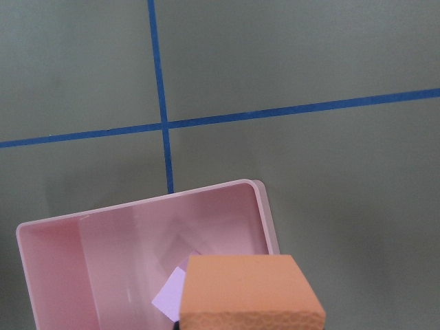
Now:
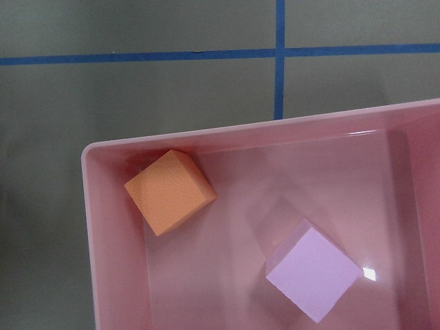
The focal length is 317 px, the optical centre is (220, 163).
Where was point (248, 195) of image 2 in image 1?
[154, 237]
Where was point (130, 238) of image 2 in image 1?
[73, 276]
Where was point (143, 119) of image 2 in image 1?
[77, 184]
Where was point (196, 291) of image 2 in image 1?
[128, 308]
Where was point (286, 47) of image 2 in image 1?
[168, 120]
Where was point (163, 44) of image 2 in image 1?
[83, 125]
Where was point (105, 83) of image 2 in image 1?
[48, 159]
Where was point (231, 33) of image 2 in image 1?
[128, 113]
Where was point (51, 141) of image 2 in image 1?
[19, 204]
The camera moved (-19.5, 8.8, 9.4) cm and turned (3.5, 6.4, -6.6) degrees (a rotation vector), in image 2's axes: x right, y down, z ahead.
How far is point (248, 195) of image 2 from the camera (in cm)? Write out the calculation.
Same point in image 1: (154, 237)
Lens distortion: small
With the camera's turn undone = (154, 237) rotated by (-3.5, -6.4, 6.6) degrees = (105, 250)
Shift in x = 105 − 248 = -143 px
Pixels from centre = 105 − 220 = -115 px
Depth = (focal length × move right − pixels from centre × move ahead) ÷ shift = (317 × (-19.5) − (-115) × 9.4) ÷ (-143) = (-6181.5 − (-1081)) ÷ (-143) = -5100.5 ÷ (-143) = 35.7 cm
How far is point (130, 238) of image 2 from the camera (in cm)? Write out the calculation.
Same point in image 1: (73, 276)
Lens distortion: small
With the camera's turn undone = (73, 276) rotated by (-3.5, -6.4, 6.6) degrees = (9, 285)
Shift in x = 9 − 130 = -121 px
Pixels from centre = 9 − 220 = -211 px
Depth = (focal length × move right − pixels from centre × move ahead) ÷ shift = (317 × (-19.5) − (-211) × 9.4) ÷ (-121) = (-6181.5 − (-1983.4)) ÷ (-121) = -4198.1 ÷ (-121) = 34.7 cm
